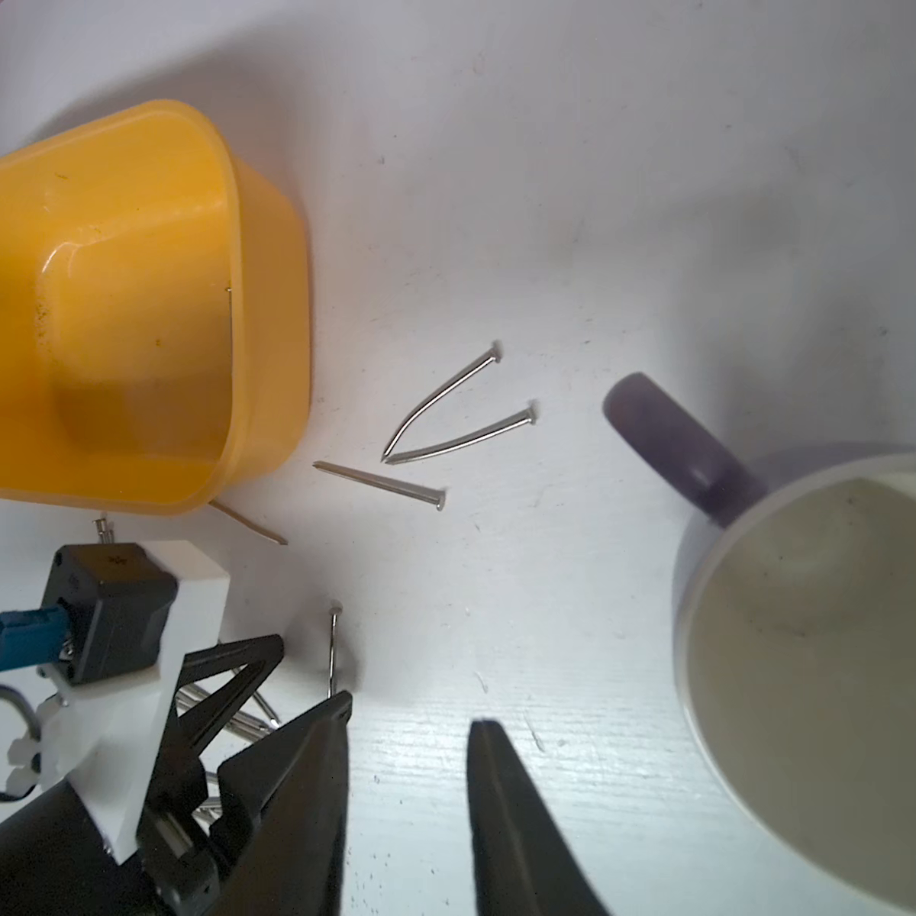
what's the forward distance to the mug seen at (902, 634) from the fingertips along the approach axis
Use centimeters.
6 cm.
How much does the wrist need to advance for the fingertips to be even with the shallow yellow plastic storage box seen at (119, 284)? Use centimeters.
27 cm more.
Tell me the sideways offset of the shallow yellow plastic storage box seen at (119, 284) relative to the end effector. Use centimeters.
Roughly 18 cm left.
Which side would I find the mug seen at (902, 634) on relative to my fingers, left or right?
Hmm, right.
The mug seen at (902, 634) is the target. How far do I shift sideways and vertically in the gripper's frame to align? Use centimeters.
It's 15 cm right and 3 cm down.
